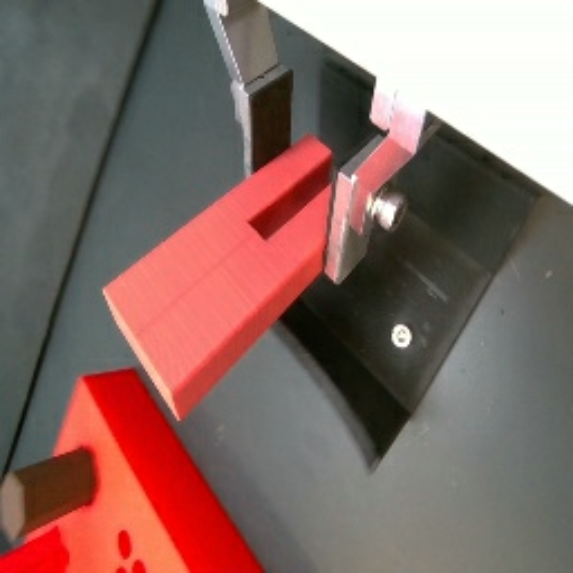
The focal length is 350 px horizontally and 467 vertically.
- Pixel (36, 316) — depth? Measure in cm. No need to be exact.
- Approx. 39 centimeters.
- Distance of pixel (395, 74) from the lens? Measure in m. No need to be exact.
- Approx. 0.08 meters.
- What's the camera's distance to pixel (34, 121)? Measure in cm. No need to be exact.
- Approx. 33 centimeters.
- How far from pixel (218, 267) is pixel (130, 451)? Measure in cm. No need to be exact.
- Approx. 19 centimeters.
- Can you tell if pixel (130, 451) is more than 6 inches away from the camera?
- Yes.
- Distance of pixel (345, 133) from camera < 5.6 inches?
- No.
